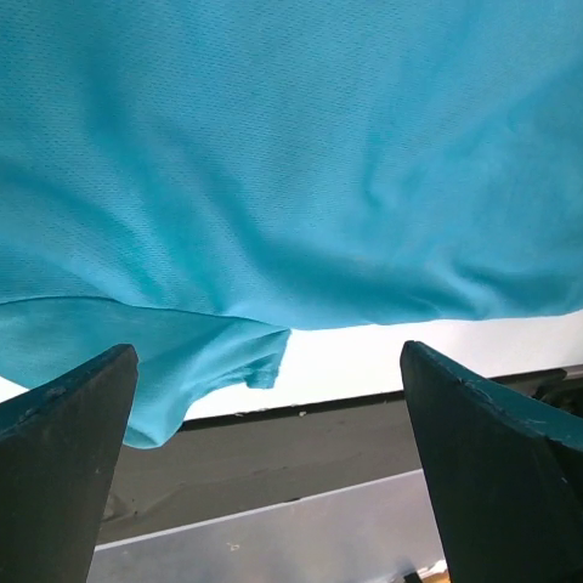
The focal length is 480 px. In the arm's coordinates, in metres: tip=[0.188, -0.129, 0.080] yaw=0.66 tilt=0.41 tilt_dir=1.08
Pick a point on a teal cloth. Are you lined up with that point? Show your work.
Teal cloth: at (188, 181)
Going straight down, the gripper lands at: (206, 235)
Gap right in the image ≈ -0.004 m
Gap up in the image ≈ 0.026 m
Image right, in the arm's axes = (cos(yaw), sin(yaw)) = (cos(0.66), sin(0.66)) = (0.790, 0.613)
Image up, in the arm's axes = (-sin(yaw), cos(yaw)) = (-0.613, 0.790)
Move = gap right × image right + gap up × image up = -0.004 × (0.790, 0.613) + 0.026 × (-0.613, 0.790) = (-0.019, 0.018) m
Target = tip + move = (0.188, -0.129) + (-0.019, 0.018) = (0.169, -0.111) m
Distance to move = √((-0.019)² + 0.018²) = 0.026 m
Lined up (within 0.02 m)? 0.026 ≥ 0.02, so no
